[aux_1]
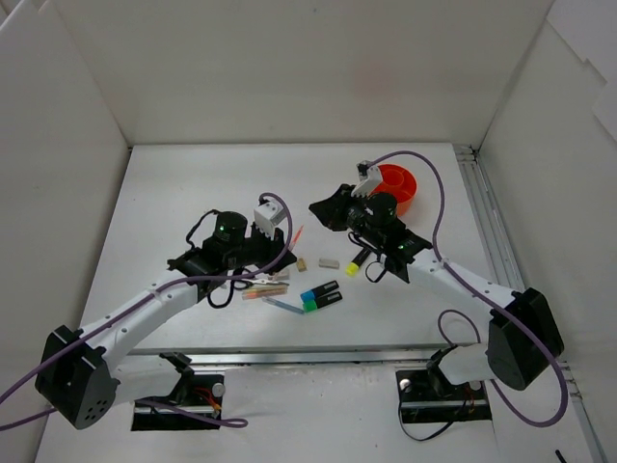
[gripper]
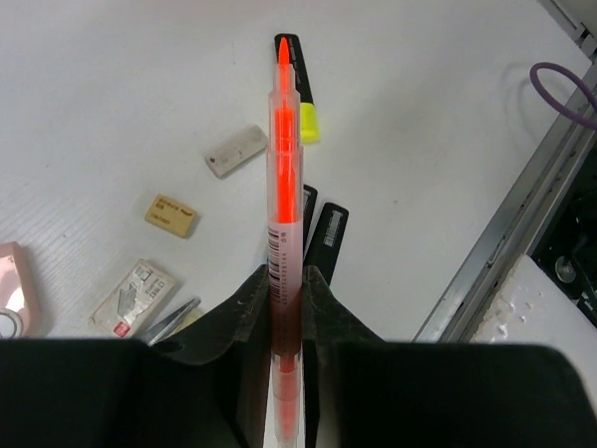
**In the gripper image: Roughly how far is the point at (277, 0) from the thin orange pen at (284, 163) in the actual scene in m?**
0.342m.

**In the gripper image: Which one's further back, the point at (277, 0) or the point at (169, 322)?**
The point at (277, 0).

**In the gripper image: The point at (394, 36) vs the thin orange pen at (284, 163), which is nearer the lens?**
The thin orange pen at (284, 163).

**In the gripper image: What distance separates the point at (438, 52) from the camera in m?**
0.429m.

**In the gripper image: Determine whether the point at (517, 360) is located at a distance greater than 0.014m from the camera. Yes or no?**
Yes.

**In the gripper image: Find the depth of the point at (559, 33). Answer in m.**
0.505m.

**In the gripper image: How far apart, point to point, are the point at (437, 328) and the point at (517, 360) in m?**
0.358m.

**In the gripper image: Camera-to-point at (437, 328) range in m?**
0.362m.

